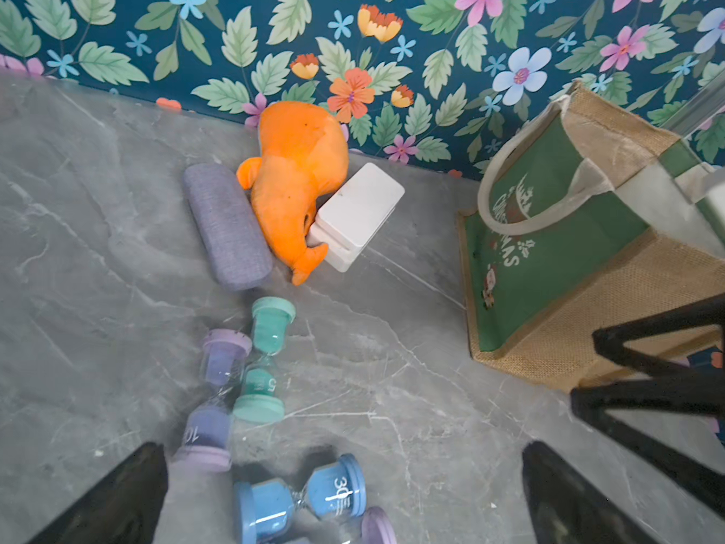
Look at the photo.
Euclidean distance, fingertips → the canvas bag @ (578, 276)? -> Around 0.337 m
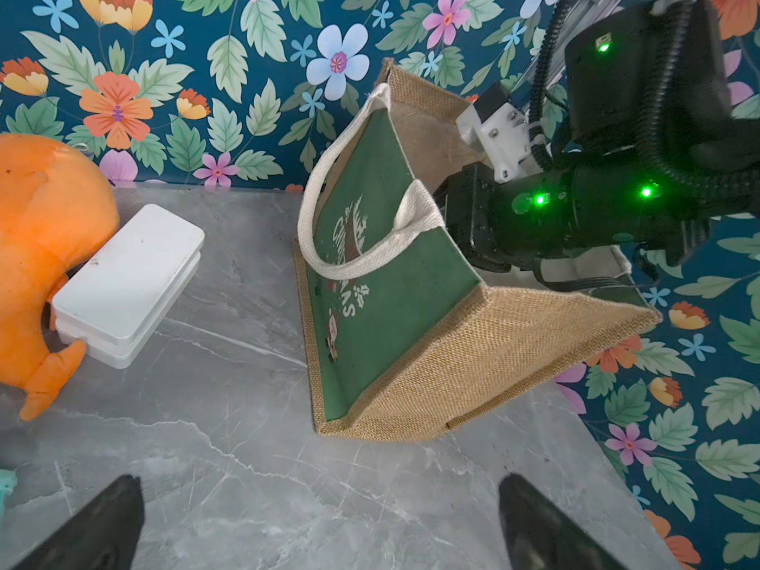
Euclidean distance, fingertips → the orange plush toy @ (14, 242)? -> Around 0.313 m
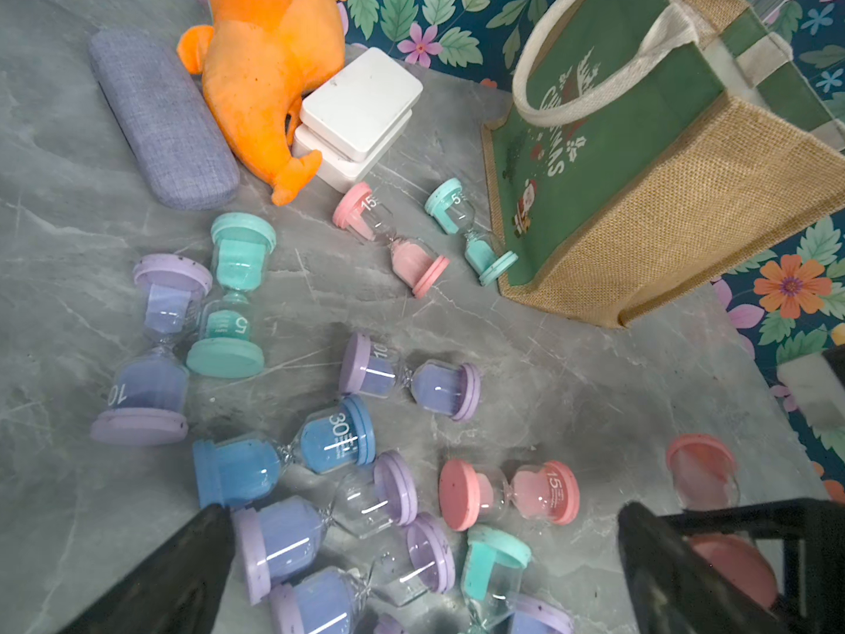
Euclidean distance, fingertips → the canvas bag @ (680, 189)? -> Around 0.305 m
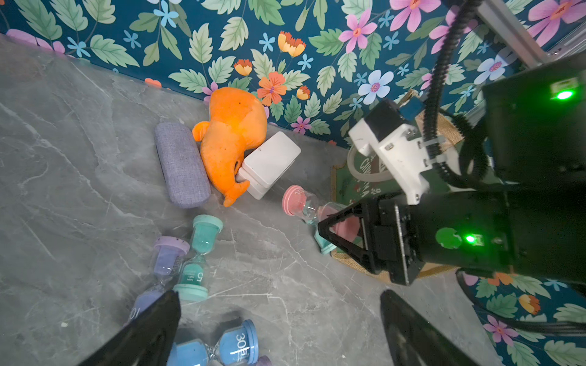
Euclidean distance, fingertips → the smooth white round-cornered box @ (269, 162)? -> Around 0.309 m
